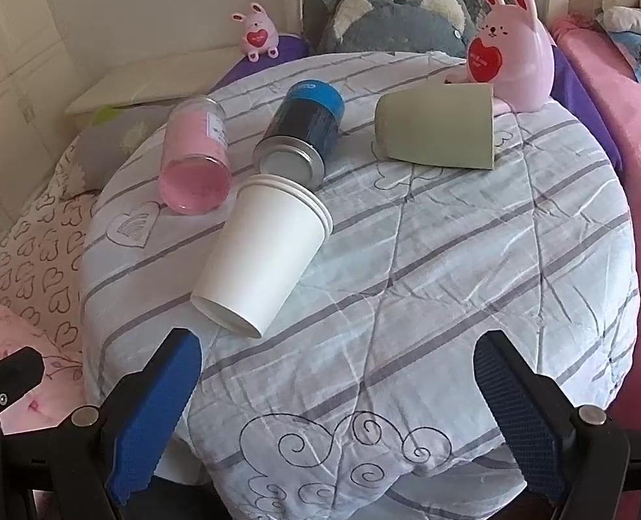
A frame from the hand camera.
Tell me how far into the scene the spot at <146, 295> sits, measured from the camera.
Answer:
Around 29.4 centimeters.
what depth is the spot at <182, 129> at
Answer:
Around 33.9 centimeters.
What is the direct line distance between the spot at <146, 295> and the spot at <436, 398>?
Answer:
approx 22.4 centimeters
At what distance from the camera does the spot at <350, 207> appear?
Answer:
That's 32.1 centimeters.
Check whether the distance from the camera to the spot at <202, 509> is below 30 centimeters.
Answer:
no
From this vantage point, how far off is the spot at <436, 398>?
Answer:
The camera is 20.7 centimeters from the spot at <436, 398>.
